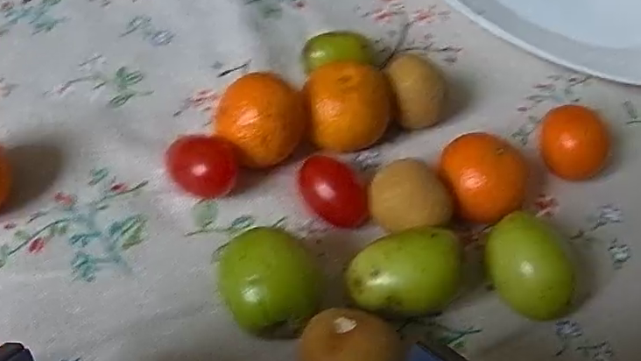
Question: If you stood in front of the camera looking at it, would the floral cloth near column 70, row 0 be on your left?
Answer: No.

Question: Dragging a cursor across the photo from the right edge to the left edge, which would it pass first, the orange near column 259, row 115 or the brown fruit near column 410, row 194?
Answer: The brown fruit.

